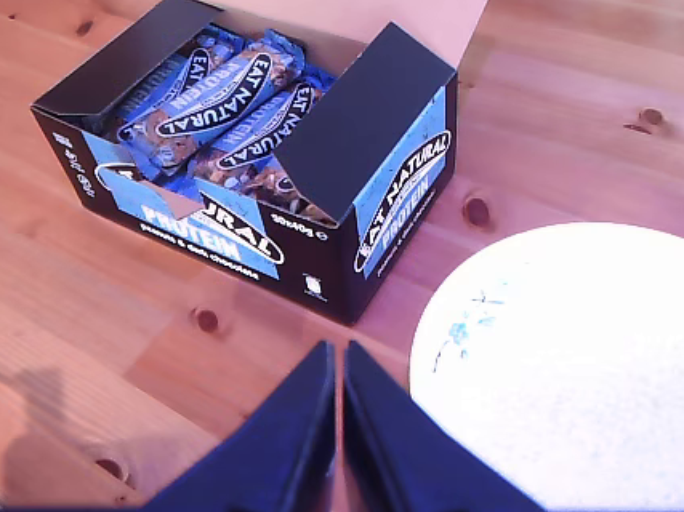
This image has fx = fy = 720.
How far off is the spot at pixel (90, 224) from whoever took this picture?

About 49.8 centimeters.

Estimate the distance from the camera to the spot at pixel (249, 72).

About 45.9 centimeters.

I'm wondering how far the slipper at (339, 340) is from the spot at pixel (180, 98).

Slipper not found.

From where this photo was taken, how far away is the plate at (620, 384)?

About 36.7 centimeters.

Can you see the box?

Yes.

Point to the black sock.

No black sock in view.

